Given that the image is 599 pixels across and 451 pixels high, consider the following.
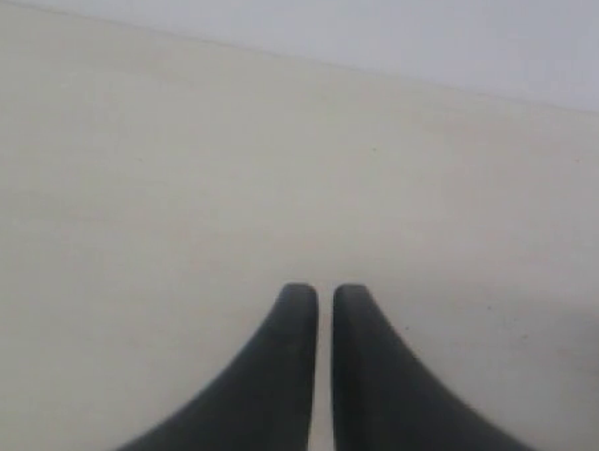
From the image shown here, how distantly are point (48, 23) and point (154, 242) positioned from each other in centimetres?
34.4

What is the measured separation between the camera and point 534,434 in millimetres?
337

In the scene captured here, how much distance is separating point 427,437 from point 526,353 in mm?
340

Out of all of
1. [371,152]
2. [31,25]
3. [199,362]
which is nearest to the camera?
[199,362]

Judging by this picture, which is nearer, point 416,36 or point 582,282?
point 582,282

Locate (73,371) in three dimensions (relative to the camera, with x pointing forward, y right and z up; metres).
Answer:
(0.327, -0.107, -0.069)

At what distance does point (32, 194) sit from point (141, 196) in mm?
66

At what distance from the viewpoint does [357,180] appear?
50.7cm

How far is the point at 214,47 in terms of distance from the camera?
66.9 centimetres

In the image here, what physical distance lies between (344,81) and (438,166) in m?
0.159

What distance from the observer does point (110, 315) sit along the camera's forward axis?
0.359 meters

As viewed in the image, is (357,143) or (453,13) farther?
(453,13)

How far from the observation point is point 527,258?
0.462 meters

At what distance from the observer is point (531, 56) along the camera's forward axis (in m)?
0.660

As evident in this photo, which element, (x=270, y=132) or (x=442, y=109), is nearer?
(x=270, y=132)

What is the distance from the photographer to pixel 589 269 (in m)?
0.463

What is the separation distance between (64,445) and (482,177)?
383 mm

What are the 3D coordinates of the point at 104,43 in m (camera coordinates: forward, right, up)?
(0.625, -0.185, 0.173)

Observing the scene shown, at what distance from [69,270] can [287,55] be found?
1.248 feet

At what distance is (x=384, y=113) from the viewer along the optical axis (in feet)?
2.000

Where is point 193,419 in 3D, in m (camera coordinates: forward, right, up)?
(0.073, -0.011, -0.021)

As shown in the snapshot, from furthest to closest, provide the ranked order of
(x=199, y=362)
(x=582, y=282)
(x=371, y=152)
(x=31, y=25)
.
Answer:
(x=31, y=25) > (x=371, y=152) > (x=582, y=282) > (x=199, y=362)

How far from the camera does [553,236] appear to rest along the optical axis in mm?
492
